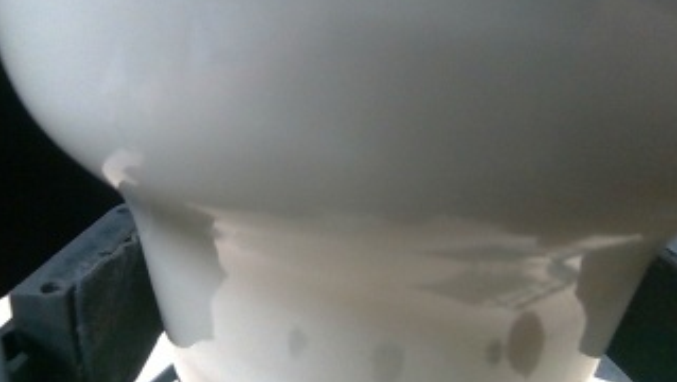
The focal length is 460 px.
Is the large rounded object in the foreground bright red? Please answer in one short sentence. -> No, the large rounded object is whitish.
Find the depth of the surface at (444, 304). (Unit: inches) Roughly is fine. -> 2 inches
How far into the scene is the surface at (385, 209), counting from the camera in inches? Roughly is fine. -> 2 inches
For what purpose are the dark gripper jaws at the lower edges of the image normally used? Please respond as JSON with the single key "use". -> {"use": "grasping and holding objects"}
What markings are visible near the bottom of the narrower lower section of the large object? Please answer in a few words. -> Darker, roughly oval spots
